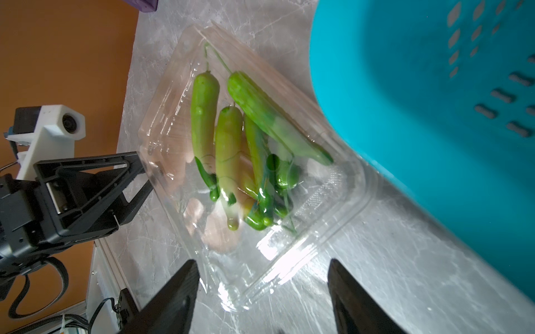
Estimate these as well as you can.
Distance between end-effector fingertips and the container at pixel (248,260)? 11.5 centimetres, roughly.
